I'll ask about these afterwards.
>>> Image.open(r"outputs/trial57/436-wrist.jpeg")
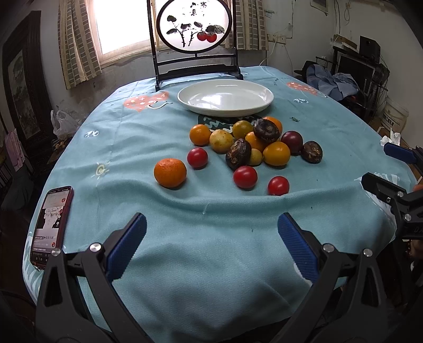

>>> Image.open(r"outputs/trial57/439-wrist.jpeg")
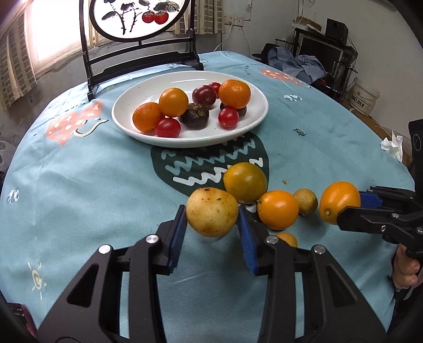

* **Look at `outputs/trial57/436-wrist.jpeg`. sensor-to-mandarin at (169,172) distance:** 8.0 in.
